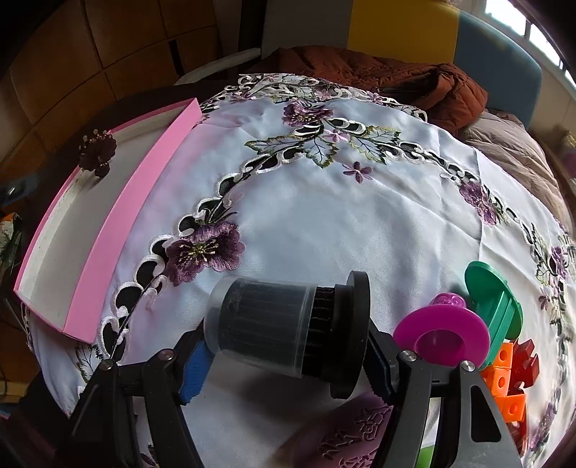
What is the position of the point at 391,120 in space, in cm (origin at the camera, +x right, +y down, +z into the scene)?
(13.8, -17.3, 23.1)

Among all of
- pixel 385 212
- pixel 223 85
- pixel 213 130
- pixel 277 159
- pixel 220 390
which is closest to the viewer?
pixel 220 390

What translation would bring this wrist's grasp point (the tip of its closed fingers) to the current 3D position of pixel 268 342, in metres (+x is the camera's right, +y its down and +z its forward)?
(-0.008, -0.001, -0.047)

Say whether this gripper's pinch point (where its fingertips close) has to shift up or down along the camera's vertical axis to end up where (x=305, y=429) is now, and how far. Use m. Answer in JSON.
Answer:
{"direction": "down", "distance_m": 0.058}

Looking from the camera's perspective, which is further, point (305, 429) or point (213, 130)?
point (213, 130)

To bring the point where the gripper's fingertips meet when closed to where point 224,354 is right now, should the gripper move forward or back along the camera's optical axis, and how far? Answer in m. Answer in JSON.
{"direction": "back", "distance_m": 0.039}

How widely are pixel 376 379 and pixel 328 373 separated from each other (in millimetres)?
20

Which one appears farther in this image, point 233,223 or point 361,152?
point 361,152

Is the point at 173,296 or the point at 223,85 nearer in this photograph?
the point at 173,296

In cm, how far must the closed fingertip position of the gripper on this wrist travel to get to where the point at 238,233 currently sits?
6.2

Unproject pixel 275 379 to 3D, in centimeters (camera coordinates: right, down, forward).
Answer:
(-0.6, 6.8, 10.4)

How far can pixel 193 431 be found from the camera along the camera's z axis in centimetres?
8.6

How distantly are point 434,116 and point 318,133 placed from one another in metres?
0.371

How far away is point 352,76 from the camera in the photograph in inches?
16.47

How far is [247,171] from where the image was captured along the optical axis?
0.615ft

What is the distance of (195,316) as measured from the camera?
0.120 meters

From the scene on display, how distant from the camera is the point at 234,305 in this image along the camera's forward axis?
90mm

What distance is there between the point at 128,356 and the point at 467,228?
0.945ft

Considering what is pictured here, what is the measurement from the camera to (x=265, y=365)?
84 millimetres

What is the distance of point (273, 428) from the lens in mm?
90

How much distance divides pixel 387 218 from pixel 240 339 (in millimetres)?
133

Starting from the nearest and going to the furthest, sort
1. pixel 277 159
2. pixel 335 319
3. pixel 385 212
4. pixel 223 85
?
pixel 335 319 < pixel 385 212 < pixel 277 159 < pixel 223 85

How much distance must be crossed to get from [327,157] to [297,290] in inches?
5.61

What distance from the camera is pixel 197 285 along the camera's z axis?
0.421 ft

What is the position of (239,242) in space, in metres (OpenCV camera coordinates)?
(-0.031, -0.006, 0.143)

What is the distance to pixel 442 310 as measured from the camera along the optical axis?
7.9cm

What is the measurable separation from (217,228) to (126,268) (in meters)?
0.083
